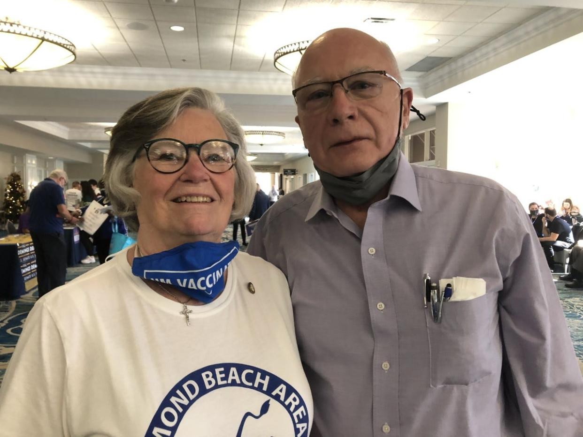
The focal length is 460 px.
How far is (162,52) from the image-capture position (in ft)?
24.5

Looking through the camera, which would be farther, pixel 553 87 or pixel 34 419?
pixel 553 87

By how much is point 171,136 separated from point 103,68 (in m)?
8.25

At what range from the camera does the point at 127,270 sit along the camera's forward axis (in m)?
1.16

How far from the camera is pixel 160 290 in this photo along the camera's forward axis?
1.16 meters

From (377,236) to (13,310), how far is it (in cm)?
572

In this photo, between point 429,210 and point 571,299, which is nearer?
point 429,210

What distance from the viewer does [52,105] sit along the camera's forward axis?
10.2 metres

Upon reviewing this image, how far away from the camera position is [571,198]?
10.6 m

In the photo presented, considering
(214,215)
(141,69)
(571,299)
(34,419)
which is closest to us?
(34,419)

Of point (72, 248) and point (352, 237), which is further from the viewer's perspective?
point (72, 248)

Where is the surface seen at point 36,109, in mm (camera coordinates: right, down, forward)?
(-5578, -2391, 10109)

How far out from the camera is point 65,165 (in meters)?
22.0

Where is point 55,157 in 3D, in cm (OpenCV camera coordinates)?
(-920, -239, 1800)

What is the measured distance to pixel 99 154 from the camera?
814 inches

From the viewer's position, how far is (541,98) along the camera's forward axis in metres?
10.3

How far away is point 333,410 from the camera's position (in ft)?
4.16

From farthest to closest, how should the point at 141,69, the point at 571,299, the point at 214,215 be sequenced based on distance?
the point at 141,69 > the point at 571,299 > the point at 214,215

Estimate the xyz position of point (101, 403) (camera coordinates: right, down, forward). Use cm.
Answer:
(-41, 40, 99)

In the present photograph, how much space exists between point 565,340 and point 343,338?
652 millimetres

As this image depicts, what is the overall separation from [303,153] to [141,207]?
69.8 feet

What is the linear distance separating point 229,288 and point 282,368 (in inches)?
9.9

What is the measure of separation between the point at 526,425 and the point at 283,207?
98 cm
